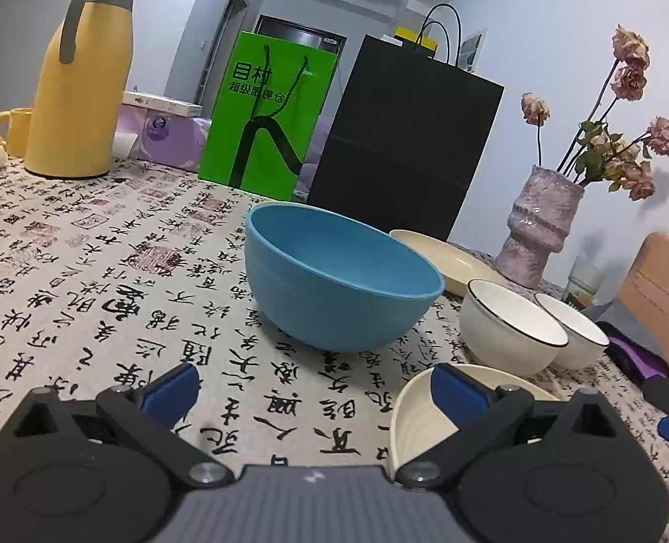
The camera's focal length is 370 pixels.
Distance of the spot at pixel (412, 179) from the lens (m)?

0.618 m

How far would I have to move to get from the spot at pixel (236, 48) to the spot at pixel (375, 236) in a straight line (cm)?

45.9 cm

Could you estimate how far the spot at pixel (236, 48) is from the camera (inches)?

21.1 in

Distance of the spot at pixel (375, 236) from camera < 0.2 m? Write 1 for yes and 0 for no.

0

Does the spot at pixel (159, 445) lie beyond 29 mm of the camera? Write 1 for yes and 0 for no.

1

